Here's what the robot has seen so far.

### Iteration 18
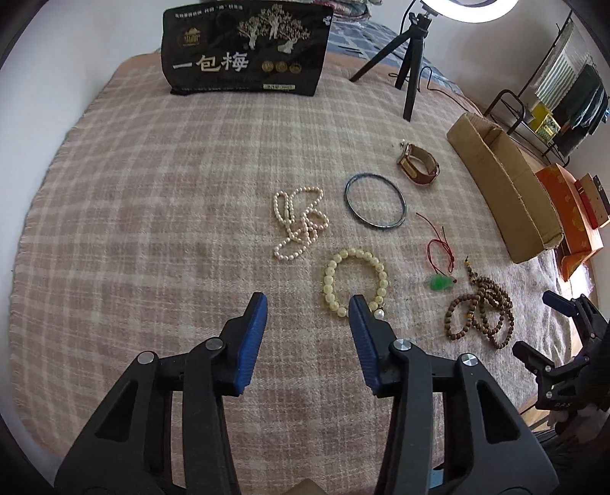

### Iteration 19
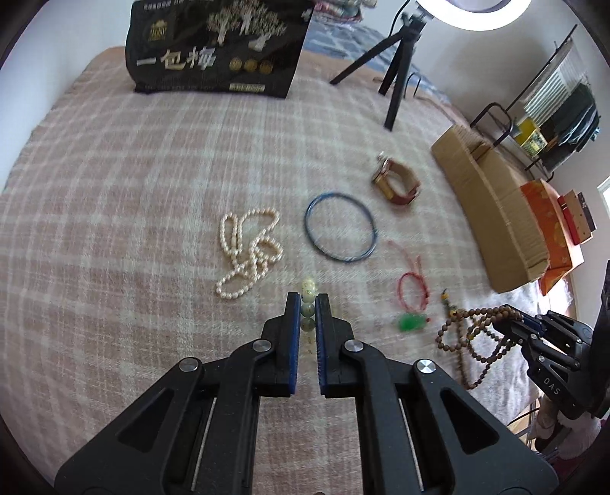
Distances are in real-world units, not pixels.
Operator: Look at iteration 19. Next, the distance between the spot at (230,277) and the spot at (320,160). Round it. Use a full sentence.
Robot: The direct distance between the spot at (230,277) and the spot at (320,160) works out to 15 cm.
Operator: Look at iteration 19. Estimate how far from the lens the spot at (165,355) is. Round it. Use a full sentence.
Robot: Along the camera's viewing axis, the spot at (165,355) is 13 cm out.
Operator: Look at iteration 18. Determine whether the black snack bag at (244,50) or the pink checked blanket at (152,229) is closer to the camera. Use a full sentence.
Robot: Out of the black snack bag at (244,50) and the pink checked blanket at (152,229), closest to the camera is the pink checked blanket.
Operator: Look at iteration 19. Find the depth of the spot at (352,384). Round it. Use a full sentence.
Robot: The depth of the spot at (352,384) is 7 cm.
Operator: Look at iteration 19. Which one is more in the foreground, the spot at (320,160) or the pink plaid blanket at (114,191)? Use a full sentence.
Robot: Between the pink plaid blanket at (114,191) and the spot at (320,160), the nearer to the camera turns out to be the pink plaid blanket at (114,191).
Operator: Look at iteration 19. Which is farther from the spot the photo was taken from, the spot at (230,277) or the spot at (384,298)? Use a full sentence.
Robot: Of the spot at (230,277) and the spot at (384,298), the one with the larger depth is the spot at (384,298).
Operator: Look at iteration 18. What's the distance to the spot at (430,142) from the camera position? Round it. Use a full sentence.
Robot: From the lens, the spot at (430,142) is about 32 cm away.
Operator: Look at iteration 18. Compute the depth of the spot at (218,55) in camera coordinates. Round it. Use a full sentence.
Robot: The camera sees the spot at (218,55) at a depth of 24 cm.
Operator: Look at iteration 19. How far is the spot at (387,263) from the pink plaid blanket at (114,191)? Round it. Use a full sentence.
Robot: The straight-line distance between the spot at (387,263) and the pink plaid blanket at (114,191) is 27 cm.
